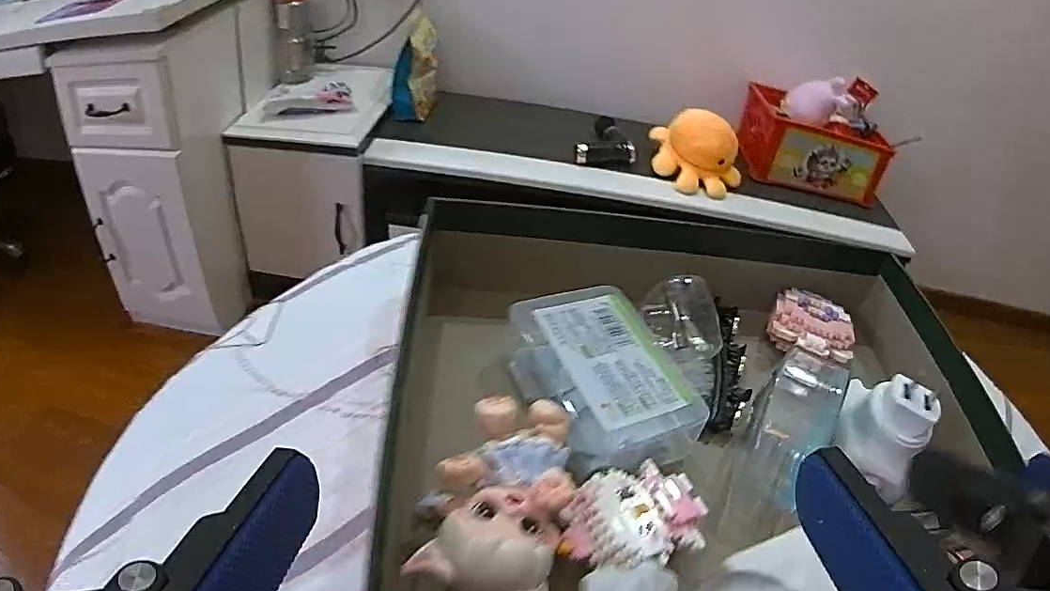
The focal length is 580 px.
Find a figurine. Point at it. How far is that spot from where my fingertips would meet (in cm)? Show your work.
Where the fingertips would meet: at (551, 437), depth ~ 13.1 cm
Figurine: at (698, 144), depth ~ 107.2 cm
Forward = object depth - fingertip depth = 107.2 - 13.1 = 94.1 cm
Right of the fingertips ~ 28.2 cm
Down from the fingertips ~ -30.9 cm
Distance = sqrt(forward**2 + right**2 + down**2) = sqrt(94.1**2 + 28.2**2 + (-30.9)**2) = 103.0 cm
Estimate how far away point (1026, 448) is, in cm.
27.4
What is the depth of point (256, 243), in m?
1.15
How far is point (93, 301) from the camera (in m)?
1.13
